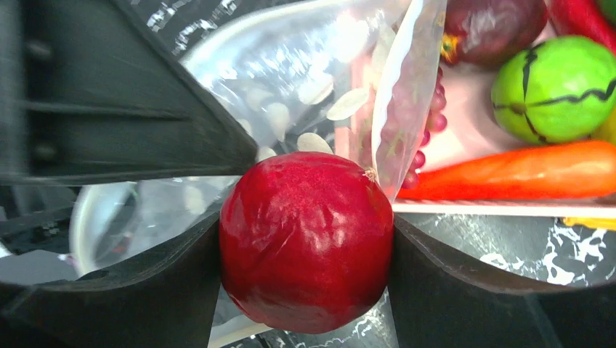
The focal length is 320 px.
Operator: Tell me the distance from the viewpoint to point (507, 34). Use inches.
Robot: 9.1 in.
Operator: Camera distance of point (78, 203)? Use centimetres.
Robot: 28.0 cm.
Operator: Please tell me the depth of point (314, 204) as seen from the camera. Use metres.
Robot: 0.102 m.
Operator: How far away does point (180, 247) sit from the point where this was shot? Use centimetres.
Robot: 9.8 cm.
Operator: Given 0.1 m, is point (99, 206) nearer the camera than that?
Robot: No.
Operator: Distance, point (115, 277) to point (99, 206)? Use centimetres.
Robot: 26.0 cm.
